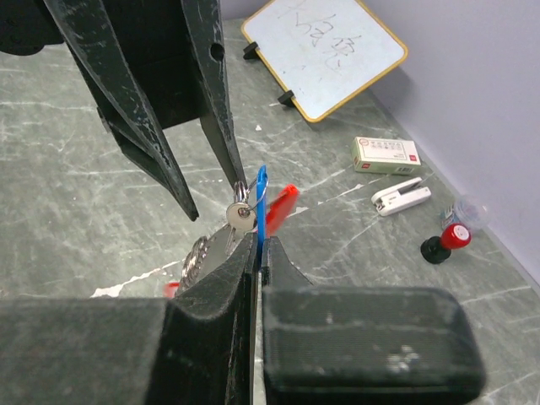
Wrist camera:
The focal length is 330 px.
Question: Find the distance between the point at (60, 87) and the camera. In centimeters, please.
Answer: 57.1 centimeters

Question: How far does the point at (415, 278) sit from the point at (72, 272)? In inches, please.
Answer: 18.9 inches

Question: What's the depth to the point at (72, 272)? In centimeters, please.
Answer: 42.0 centimeters

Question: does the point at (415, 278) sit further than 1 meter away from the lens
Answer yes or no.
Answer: no

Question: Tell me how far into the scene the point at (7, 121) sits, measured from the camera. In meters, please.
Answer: 0.517 meters

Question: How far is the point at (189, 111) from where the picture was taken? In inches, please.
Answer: 7.7 inches

